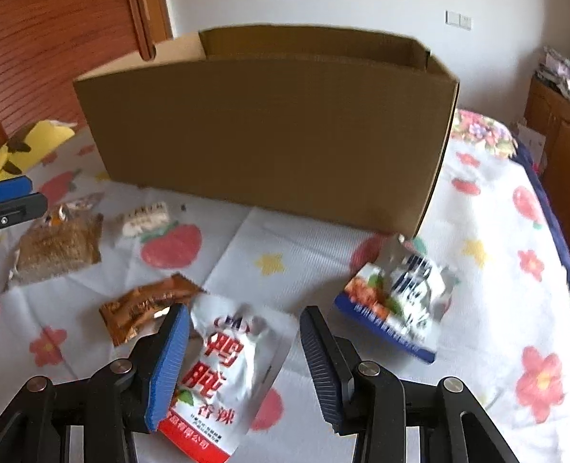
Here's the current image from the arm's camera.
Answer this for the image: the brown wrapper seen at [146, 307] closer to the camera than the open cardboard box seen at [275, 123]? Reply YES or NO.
YES
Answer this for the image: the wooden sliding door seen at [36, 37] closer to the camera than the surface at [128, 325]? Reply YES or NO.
NO
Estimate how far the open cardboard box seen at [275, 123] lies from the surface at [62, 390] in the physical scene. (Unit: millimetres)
173 mm
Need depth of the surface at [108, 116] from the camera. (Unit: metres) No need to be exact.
0.21 m
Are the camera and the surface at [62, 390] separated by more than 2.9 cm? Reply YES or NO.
YES
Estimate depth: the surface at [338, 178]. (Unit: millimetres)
191 mm
